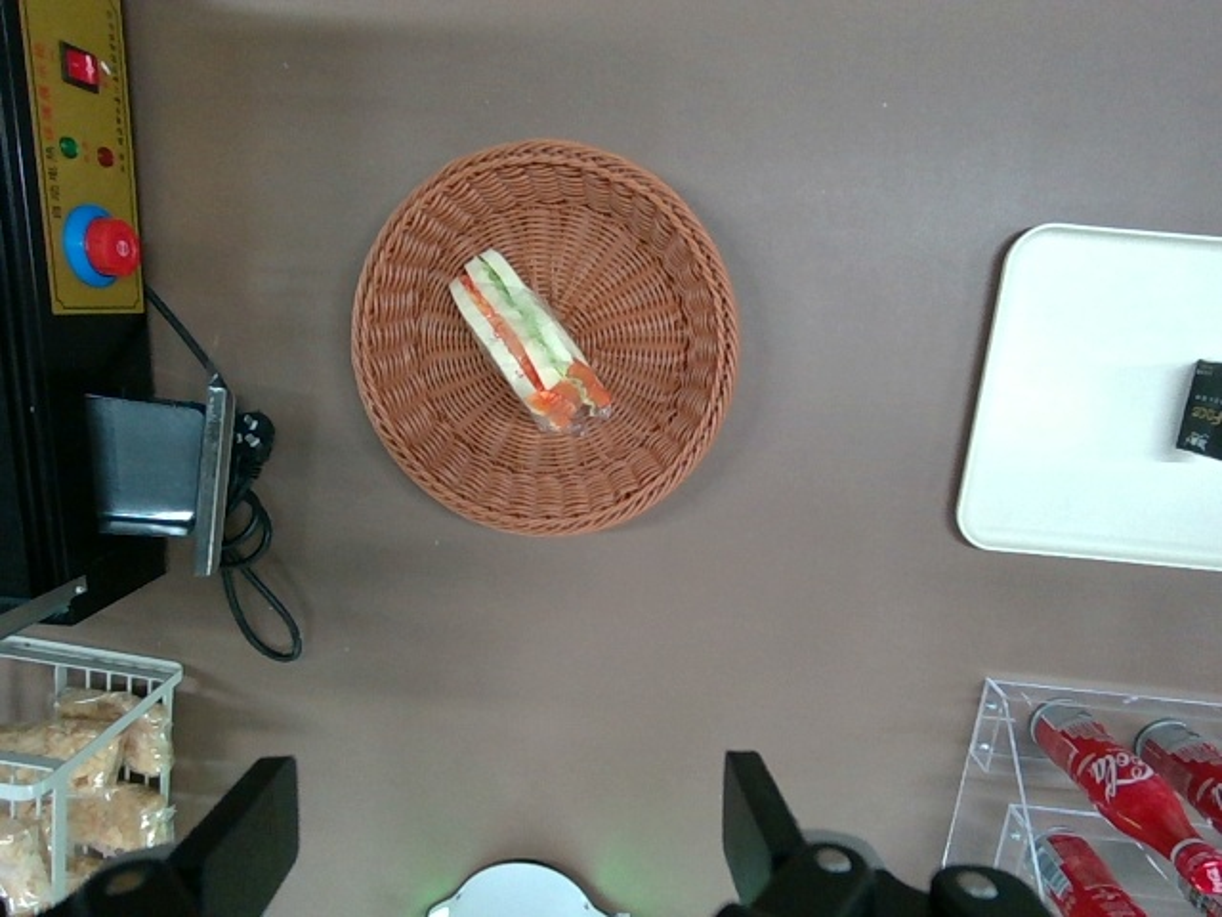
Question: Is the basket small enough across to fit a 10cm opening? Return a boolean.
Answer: False

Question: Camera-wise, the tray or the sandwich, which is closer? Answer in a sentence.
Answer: Checking the tray against the sandwich, the one with less depth is the sandwich.

